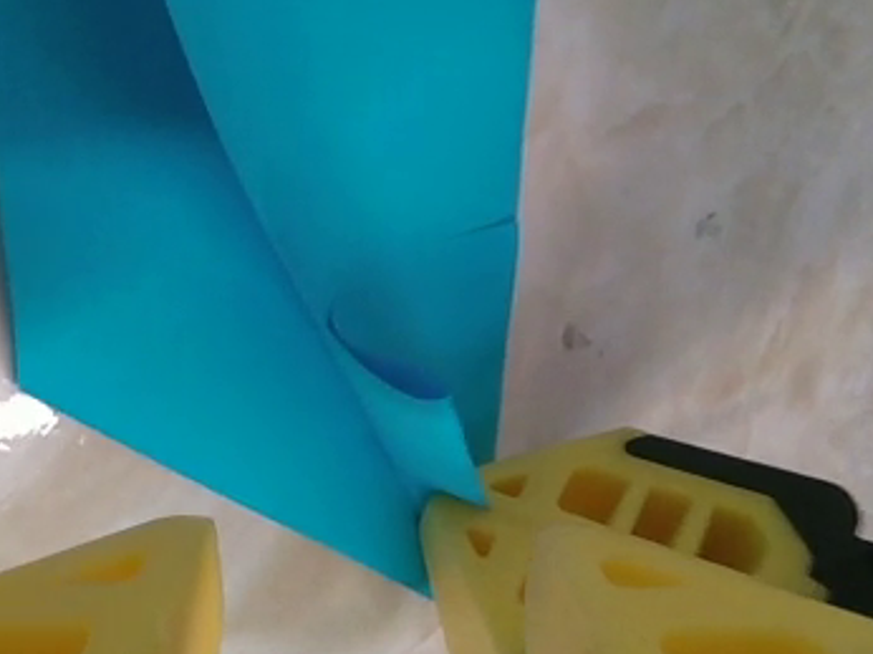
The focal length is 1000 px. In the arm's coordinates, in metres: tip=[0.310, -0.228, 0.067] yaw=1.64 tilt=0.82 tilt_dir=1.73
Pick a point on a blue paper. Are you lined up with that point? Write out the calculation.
Blue paper: pixel (258, 271)
Spot straight below the gripper: (93, 375)
Error right in the picture ≈ 0.026 m
Error up in the picture ≈ 0.005 m
Picture right, in the arm's axes = (cos(yaw), sin(yaw)) = (cos(1.64), sin(1.64)) = (-0.069, 0.998)
Picture up, in the arm's axes = (-sin(yaw), cos(yaw)) = (-0.998, -0.069)
Move = error right × picture right + error up × picture up = 0.026 × (-0.069, 0.998) + 0.005 × (-0.998, -0.069) = (-0.007, 0.026) m
New position = tip + move = (0.310, -0.228) + (-0.007, 0.026) = (0.303, -0.202) m
Distance to move = √((-0.007)² + 0.026²) = 0.027 m
Lined up (within 0.02 m)? 0.027 ≥ 0.02, so no
